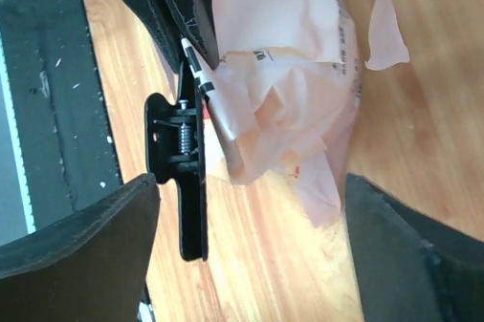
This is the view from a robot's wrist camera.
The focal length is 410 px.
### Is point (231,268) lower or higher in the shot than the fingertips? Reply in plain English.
In the shot, point (231,268) appears lower than the fingertips.

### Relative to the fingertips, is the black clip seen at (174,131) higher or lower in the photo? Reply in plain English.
In the photo, the black clip seen at (174,131) appears higher than the fingertips.

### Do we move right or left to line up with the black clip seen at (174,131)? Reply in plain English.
To grasp the black clip seen at (174,131), the jaws have to slide left.

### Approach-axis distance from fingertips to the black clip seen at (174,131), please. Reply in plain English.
The remaining forward travel before the fingers are even with the black clip seen at (174,131) is 19 mm.

